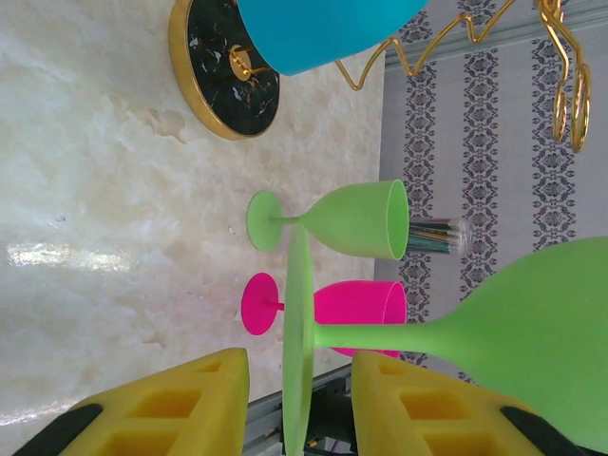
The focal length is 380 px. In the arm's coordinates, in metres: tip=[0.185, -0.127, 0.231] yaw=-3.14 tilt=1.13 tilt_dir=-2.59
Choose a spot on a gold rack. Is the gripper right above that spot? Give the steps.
Gold rack: pixel (577, 128)
Where the gripper would land: (300, 367)
Error right in the image ≈ 0.209 m
Error up in the image ≈ 0.107 m
Image right, in the arm's axes = (cos(yaw), sin(yaw)) = (cos(-3.14), sin(-3.14)) = (-1.000, -0.002)
Image up, in the arm's axes = (-sin(yaw), cos(yaw)) = (0.002, -1.000)
Move = error right × image right + error up × image up = 0.209 × (-1.000, -0.002) + 0.107 × (0.002, -1.000) = (-0.209, -0.107) m
New position = tip + move = (0.185, -0.127) + (-0.209, -0.107) = (-0.024, -0.234) m
Length of the move = √((-0.209)² + (-0.107)²) = 0.235 m
Lined up (within 0.02 m)? 0.235 ≥ 0.02, so no
